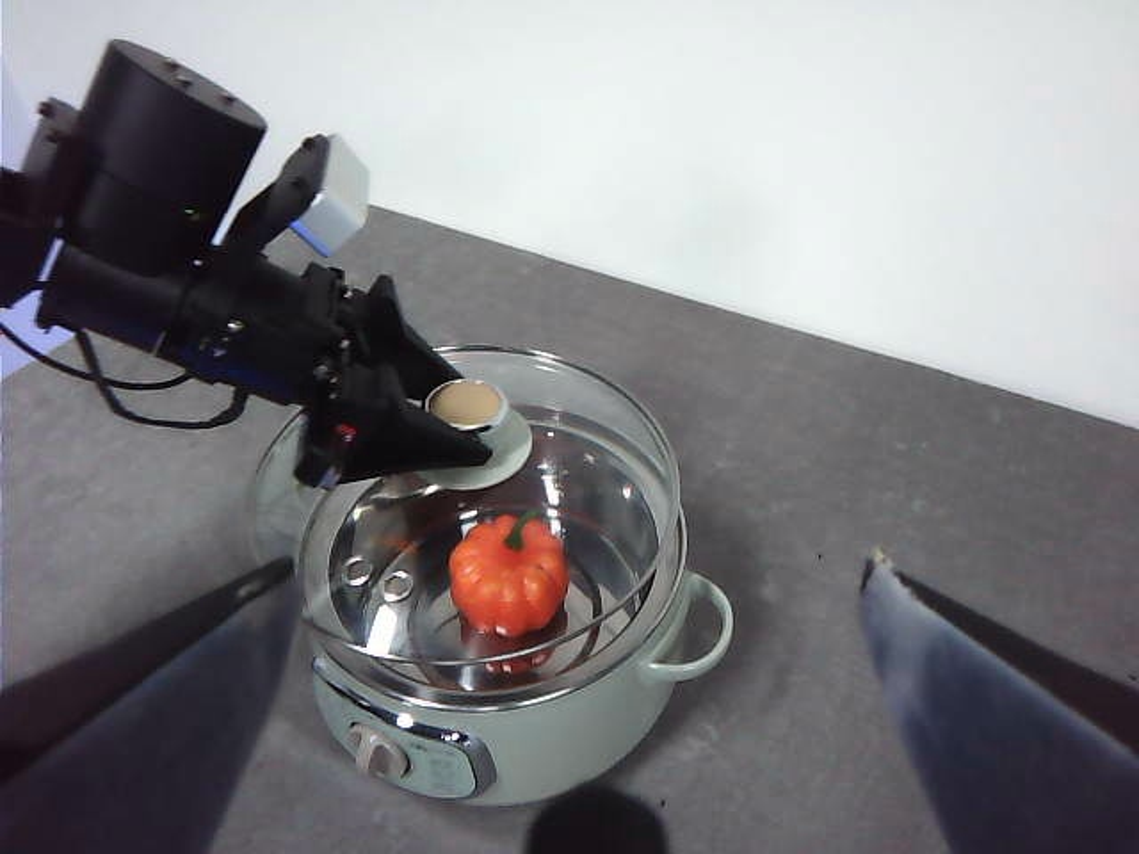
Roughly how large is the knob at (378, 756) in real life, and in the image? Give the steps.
Actual size ≈ 3.7 cm
Edges: (349, 739), (405, 773)
Size in pixels = √((405 - 349)² + (773 - 739)²) = 66 px
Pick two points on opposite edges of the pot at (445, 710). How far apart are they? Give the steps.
Actual size ≈ 23.1 cm
Edges: (313, 647), (678, 499)
Size in pixels = √((678 - 313)² + (647 - 499)²) = 394 px
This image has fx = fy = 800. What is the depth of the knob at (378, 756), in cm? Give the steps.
Depth = focal length · actual size / size in pixels = 800 · 3.7 / 66 = 44.8 cm
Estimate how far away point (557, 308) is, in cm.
90.3
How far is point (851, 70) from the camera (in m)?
0.691
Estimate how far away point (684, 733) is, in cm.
54.2
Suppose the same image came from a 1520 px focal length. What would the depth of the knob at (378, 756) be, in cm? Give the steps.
Depth = focal length · actual size / size in pixels = 1520 · 3.7 / 66 = 85.2 cm
